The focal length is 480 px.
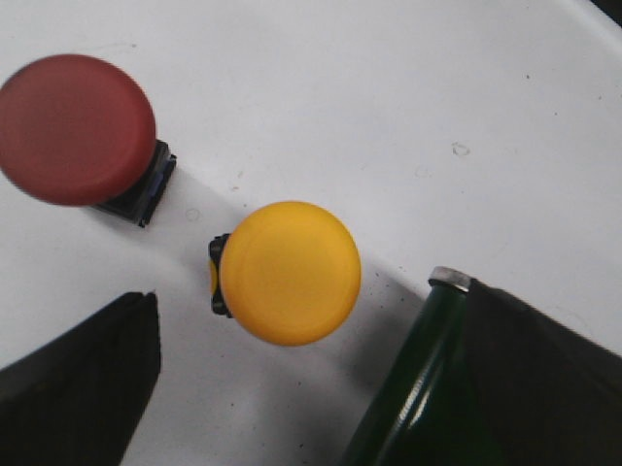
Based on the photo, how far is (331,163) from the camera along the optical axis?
213 mm

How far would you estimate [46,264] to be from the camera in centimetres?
18.1

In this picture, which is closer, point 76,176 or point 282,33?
point 76,176

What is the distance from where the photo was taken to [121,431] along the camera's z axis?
0.319ft

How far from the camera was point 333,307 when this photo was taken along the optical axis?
12.8 cm

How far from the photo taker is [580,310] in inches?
9.19

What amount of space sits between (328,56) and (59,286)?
0.485 feet

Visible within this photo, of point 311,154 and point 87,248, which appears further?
point 311,154

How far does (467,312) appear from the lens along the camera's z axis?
4.81 inches

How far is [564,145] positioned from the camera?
9.60 inches

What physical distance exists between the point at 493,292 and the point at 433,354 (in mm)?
38

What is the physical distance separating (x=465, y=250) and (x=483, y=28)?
0.11 metres

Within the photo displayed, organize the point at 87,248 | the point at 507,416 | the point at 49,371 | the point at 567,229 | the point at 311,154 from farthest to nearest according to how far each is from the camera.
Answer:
the point at 567,229, the point at 311,154, the point at 87,248, the point at 507,416, the point at 49,371

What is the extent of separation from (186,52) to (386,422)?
16.3cm

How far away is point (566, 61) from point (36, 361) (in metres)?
0.27

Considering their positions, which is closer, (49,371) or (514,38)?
(49,371)

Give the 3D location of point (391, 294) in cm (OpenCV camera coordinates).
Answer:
(3.5, 3.7, 21.1)

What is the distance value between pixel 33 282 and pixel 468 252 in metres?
0.18

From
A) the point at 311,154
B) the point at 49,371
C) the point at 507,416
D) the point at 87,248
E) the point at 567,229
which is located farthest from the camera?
the point at 567,229

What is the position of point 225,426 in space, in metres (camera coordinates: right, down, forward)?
(-0.034, 0.084, 0.188)

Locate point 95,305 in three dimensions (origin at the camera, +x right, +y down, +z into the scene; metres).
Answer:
(-0.082, 0.036, 0.183)

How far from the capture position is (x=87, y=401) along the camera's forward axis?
3.31 inches

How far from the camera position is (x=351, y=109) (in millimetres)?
219
